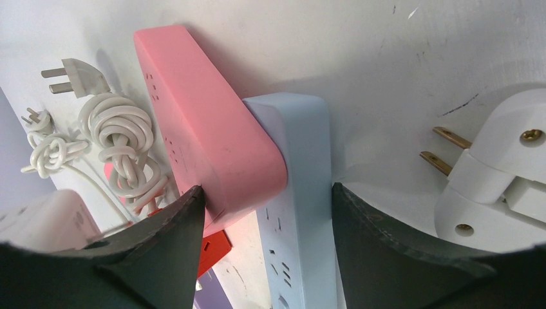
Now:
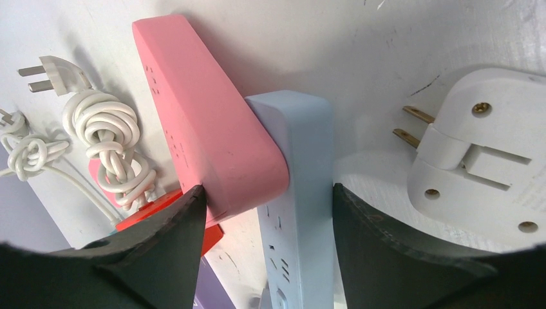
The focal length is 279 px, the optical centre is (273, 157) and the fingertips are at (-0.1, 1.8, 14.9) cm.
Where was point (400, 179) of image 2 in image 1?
[426, 208]
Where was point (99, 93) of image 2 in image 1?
[116, 97]
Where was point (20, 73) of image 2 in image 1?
[43, 75]
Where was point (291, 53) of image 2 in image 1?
[304, 62]
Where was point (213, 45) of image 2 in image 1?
[214, 54]
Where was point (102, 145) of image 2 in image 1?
[115, 149]
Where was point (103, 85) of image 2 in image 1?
[122, 89]
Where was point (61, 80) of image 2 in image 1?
[80, 82]
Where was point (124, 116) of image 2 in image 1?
[138, 120]
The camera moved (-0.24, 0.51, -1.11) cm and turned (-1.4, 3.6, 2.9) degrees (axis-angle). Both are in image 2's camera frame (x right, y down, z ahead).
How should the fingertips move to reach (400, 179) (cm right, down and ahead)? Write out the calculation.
Same point in image 1: (426, 208)
Lens distortion: small
Corrected for the turn = (426, 208) rotated by (1.4, -3.6, -2.9) degrees = (406, 192)
Shift in y = 192 - 179 = 13 px
Pixels from centre = 192 - 157 = 35 px
Depth = (focal length · move down - pixels from centre · move ahead) / shift = (279 · 0.51 - 35 · (-1.11)) / 13 = (142.29 - (-38.85)) / 13 = 181.14 / 13 = 13.9 cm
Right of the camera = (x - centre x) · depth / focal length = (400 - 273) · 13.9 / 279 = 6.3 cm
Down from the camera = (y - centre y) · depth / focal length = (179 - 157) · 13.9 / 279 = 1.1 cm
From the fingertips = (right, down, depth) - fingertips = (6.3, 1.1, 13.9) - (-0.1, 1.8, 14.9) = (6.4, -0.7, -1.0) cm
Between the fingers? no
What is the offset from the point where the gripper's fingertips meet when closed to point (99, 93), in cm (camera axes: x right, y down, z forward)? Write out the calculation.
Same point in image 1: (116, 97)
Lens distortion: small
Corrected for the turn = (116, 97) rotated by (1.4, -3.6, -2.9) degrees = (88, 96)
Shift in x = 88 - 99 = -11 px
Pixels from centre = 88 - 273 = -185 px
Depth = (focal length · move right - pixels from centre · move ahead) / shift = (279 · (-0.24) - (-185) · (-1.11)) / (-11) = (-66.96 - 205.35) / (-11) = -272.31 / (-11) = 24.8 cm
Right of the camera ≈ -15.7 cm
Down from the camera ≈ -5.7 cm
From the fingertips = (right, down, depth) - fingertips = (-15.7, -5.7, 24.8) - (-0.1, 1.8, 14.9) = (-15.6, -7.5, 9.9) cm
Between the fingers? no
